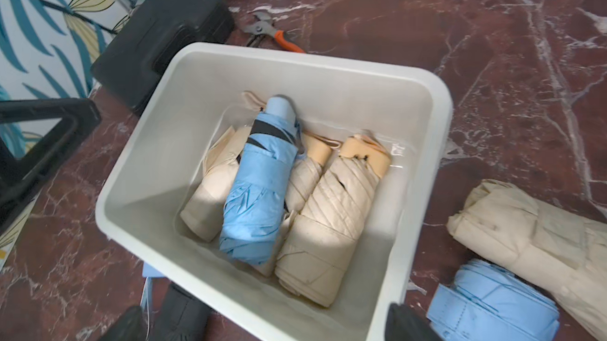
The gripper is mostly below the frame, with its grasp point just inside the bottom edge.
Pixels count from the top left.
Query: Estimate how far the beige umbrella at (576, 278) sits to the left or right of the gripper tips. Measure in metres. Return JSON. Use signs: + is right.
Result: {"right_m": 0.228}
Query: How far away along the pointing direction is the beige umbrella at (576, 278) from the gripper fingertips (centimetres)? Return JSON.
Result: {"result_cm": 10.4}
